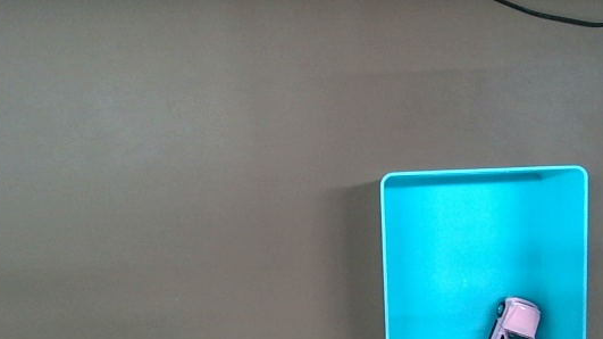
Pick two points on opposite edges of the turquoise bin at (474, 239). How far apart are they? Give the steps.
Actual size ≈ 23.6 cm
Edge pixels: (385, 304), (586, 298)
Size in the image = √((586 - 385)² + (304 - 298)²) = 201 px
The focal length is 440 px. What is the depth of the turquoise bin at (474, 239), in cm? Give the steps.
Distance from the camera = focal length · actual size / size in the image = 440 · 23.6 / 201 = 51.7 cm
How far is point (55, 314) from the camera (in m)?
0.574
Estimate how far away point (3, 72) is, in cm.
55.1
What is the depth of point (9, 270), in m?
0.569
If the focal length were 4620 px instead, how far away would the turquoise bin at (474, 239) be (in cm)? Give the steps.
Distance from the camera = focal length · actual size / size in the image = 4620 · 23.6 / 201 = 542.4 cm
